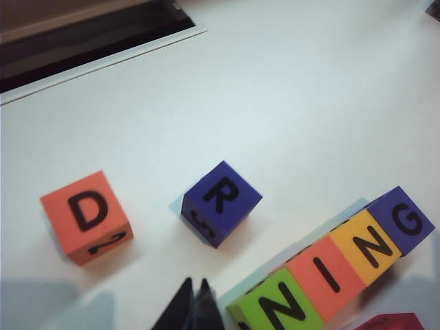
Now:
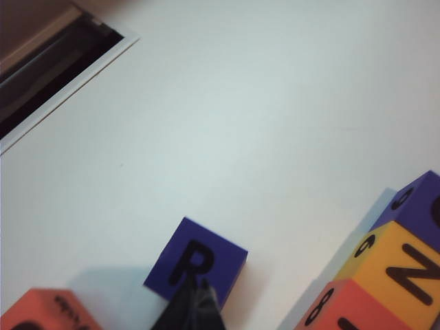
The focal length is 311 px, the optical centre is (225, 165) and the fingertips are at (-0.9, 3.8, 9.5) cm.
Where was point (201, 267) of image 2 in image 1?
[228, 196]
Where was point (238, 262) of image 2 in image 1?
[254, 202]
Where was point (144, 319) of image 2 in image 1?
[162, 231]
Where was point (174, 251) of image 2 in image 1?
[210, 181]
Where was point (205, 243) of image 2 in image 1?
[234, 182]
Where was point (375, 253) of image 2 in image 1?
[347, 226]
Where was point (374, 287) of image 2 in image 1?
[342, 246]
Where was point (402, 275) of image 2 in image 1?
[363, 244]
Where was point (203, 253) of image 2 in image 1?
[231, 188]
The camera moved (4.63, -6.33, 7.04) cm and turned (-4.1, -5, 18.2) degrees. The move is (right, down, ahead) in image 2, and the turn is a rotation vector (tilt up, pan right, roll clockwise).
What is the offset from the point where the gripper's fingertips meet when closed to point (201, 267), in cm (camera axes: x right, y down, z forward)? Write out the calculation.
Match in image 1: (228, 196)
Lens distortion: small
With the camera's turn undone = (228, 196) rotated by (4.1, 5, -18.2) degrees = (261, 167)
Shift in y = 167 - 267 = -100 px
Pixels from centre = 167 - 165 = 2 px
Depth = (focal length * move down - pixels from centre * move ahead) / shift = (311 * (-6.33) - 2 * 7.04) / (-100) = (-1968.63 - 14.08) / (-100) = -1982.71 / (-100) = 19.8 cm
Right of the camera = (x - centre x) * depth / focal length = (201 - 225) * 19.8 / 311 = -1.5 cm
Down from the camera = (y - centre y) * depth / focal length = (267 - 165) * 19.8 / 311 = 6.5 cm
From the fingertips = (right, down, depth) - fingertips = (-1.5, 6.5, 19.8) - (-0.9, 3.8, 9.5) = (-0.6, 2.7, 10.3) cm
Between the fingers? no
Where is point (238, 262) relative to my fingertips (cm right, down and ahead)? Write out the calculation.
Match in image 1: (254, 202)
Lens distortion: small
With the camera's turn undone = (254, 202) rotated by (4.1, 5, -18.2) degrees = (288, 165)
Shift in y = 165 - 262 = -97 px
Pixels from centre = 165 - 165 = 0 px
Depth = (focal length * move down - pixels from centre * move ahead) / shift = (311 * (-6.33) - 0 * 7.04) / (-97) = (-1968.63 - 0) / (-97) = -1968.63 / (-97) = 20.3 cm
Right of the camera = (x - centre x) * depth / focal length = (238 - 225) * 20.3 / 311 = 0.8 cm
Down from the camera = (y - centre y) * depth / focal length = (262 - 165) * 20.3 / 311 = 6.3 cm
From the fingertips = (right, down, depth) - fingertips = (0.8, 6.3, 20.3) - (-0.9, 3.8, 9.5) = (1.7, 2.5, 10.8) cm
Between the fingers? no
